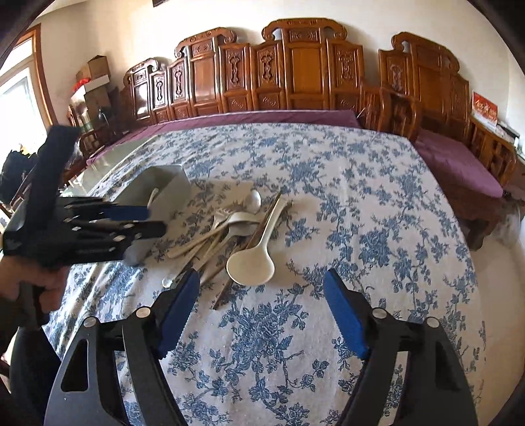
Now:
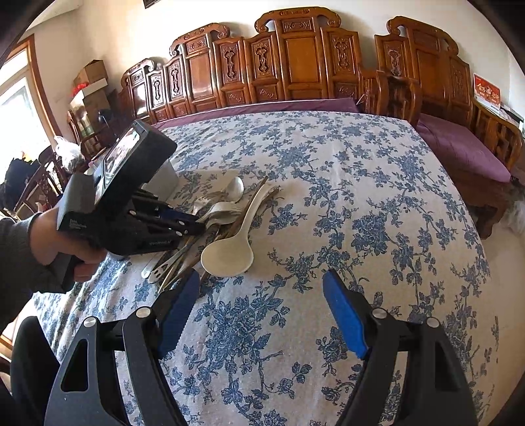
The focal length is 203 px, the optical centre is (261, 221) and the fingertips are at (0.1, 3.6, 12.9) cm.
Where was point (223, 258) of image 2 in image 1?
[246, 268]
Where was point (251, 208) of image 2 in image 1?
[270, 222]
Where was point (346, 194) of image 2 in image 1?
[353, 211]
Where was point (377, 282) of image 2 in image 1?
[381, 290]
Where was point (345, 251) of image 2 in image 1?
[353, 263]
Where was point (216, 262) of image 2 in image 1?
[240, 273]
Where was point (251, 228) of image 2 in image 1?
[269, 240]
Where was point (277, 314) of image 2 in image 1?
[297, 318]
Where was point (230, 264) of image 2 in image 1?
[253, 274]
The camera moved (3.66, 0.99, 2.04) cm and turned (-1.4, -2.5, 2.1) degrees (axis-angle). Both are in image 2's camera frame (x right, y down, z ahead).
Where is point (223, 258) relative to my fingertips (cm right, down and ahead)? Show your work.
In image 1: (246, 268)
Lens distortion: small
Corrected for the turn = (246, 268) rotated by (1.4, 2.5, -2.1) degrees = (257, 263)
Shift in x = 257 - 223 = 34 px
Pixels from centre = 257 - 261 = -4 px
Depth = (focal length * move right - pixels from centre * move ahead) / shift = (203 * 3.66 - (-4) * 2.04) / 34 = (742.98 - (-8.16)) / 34 = 751.14 / 34 = 22.1 cm
Right of the camera ≈ -4.2 cm
Down from the camera ≈ 4.2 cm
From the fingertips = (right, down, depth) - fingertips = (-4.2, 4.2, 22.1) - (0.1, 3.6, 12.9) = (-4.3, 0.6, 9.2) cm
Between the fingers? no
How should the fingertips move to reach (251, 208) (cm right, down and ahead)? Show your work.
In image 1: (270, 222)
Lens distortion: small
Corrected for the turn = (270, 222) rotated by (1.4, 2.5, -2.1) degrees = (279, 217)
Shift in x = 279 - 251 = 28 px
Pixels from centre = 279 - 261 = 18 px
Depth = (focal length * move right - pixels from centre * move ahead) / shift = (203 * 3.66 - 18 * 2.04) / 28 = (742.98 - 36.72) / 28 = 706.26 / 28 = 25.2 cm
Right of the camera = (x - centre x) * depth / focal length = (251 - 261) * 25.2 / 203 = -1.2 cm
Down from the camera = (y - centre y) * depth / focal length = (208 - 221) * 25.2 / 203 = -1.6 cm
From the fingertips = (right, down, depth) - fingertips = (-1.2, -1.6, 25.2) - (0.1, 3.6, 12.9) = (-1.3, -5.2, 12.3) cm
Between the fingers? no
